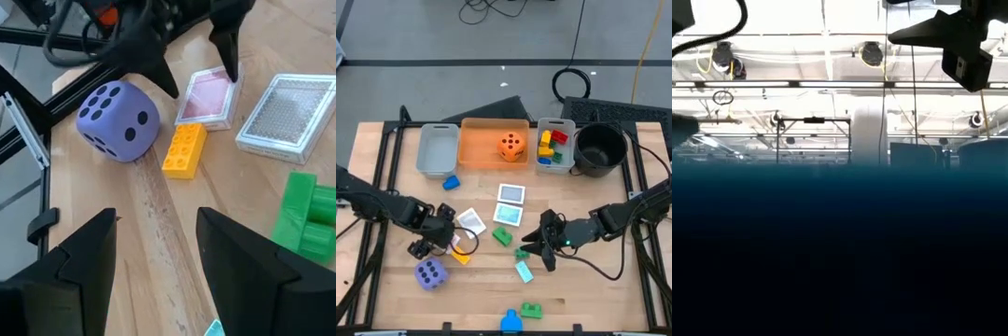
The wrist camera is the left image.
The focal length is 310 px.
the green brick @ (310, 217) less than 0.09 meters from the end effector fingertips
no
